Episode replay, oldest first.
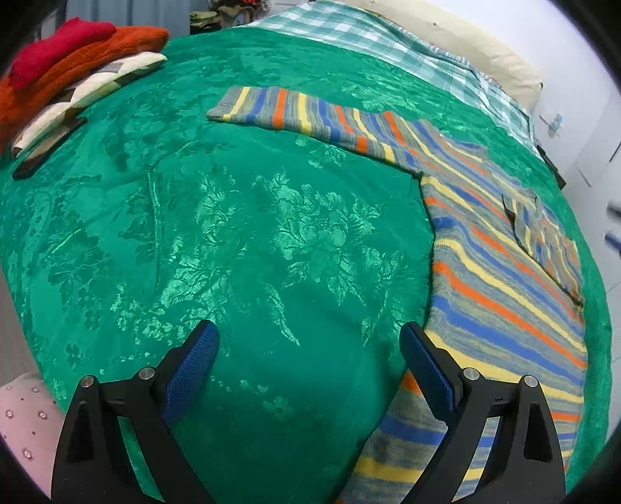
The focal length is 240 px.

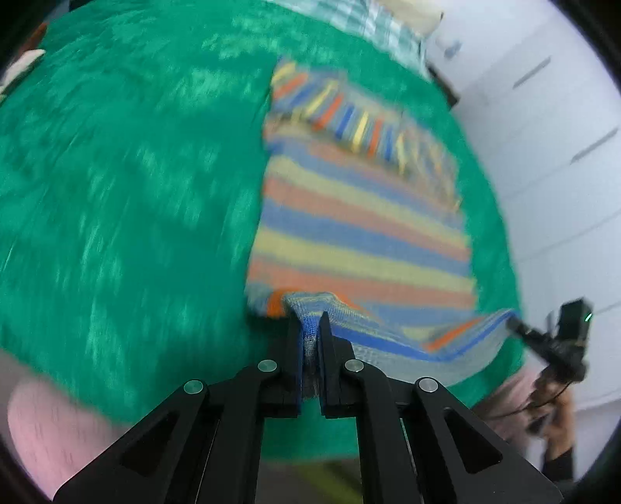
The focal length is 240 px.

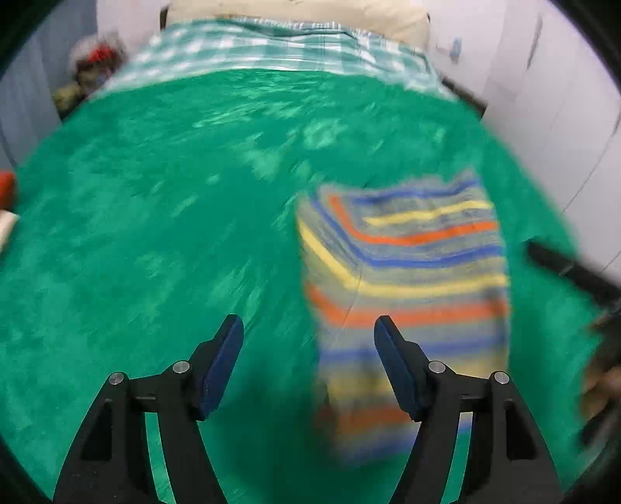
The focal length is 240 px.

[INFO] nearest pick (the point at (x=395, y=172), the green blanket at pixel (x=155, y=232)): green blanket at pixel (x=155, y=232)
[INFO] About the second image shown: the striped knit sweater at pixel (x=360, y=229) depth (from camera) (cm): 26
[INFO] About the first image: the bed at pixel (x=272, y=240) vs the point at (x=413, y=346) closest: point at (x=413, y=346)
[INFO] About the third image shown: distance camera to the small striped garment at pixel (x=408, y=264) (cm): 21
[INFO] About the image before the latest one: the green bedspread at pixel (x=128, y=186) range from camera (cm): 16
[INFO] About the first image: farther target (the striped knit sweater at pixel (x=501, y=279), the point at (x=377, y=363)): striped knit sweater at pixel (x=501, y=279)
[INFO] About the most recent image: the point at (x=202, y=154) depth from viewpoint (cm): 29
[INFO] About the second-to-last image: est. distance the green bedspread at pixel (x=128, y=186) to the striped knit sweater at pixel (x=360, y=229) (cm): 24
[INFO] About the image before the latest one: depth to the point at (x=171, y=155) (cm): 19
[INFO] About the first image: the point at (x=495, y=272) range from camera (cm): 17
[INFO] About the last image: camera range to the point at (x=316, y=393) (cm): 15
